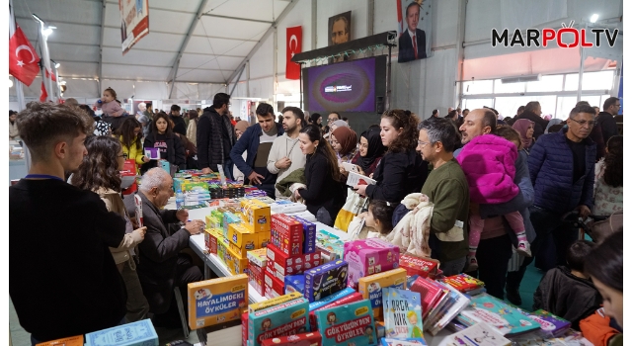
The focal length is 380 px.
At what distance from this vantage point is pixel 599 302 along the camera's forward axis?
204 cm

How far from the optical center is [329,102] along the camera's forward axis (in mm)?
12797

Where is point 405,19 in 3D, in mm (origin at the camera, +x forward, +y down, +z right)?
(10656, -4274, 2488)

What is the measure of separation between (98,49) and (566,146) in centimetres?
1909

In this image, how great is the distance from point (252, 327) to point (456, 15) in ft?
33.7

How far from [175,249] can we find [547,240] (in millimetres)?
3582

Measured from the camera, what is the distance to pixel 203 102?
21.3m

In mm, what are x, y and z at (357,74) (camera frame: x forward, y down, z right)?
(11258, -2889, 1234)

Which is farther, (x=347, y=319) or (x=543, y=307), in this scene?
(x=543, y=307)

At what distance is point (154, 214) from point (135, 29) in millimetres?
3370

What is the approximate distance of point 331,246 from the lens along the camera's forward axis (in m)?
2.19

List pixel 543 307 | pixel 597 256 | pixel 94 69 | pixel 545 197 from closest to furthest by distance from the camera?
pixel 597 256, pixel 543 307, pixel 545 197, pixel 94 69

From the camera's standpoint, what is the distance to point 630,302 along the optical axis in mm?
924

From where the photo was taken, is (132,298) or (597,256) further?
(132,298)

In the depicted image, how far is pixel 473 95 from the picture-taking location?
9.37 m

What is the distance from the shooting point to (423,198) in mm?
2258

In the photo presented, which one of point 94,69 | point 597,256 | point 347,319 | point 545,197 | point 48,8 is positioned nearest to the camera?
point 597,256

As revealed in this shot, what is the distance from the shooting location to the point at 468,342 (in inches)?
58.2

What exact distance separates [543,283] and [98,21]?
17576 mm

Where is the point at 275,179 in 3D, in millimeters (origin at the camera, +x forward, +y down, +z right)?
(4215, 71, -451)

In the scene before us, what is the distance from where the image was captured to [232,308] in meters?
1.55

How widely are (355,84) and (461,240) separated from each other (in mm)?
9551

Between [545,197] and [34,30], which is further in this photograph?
[34,30]
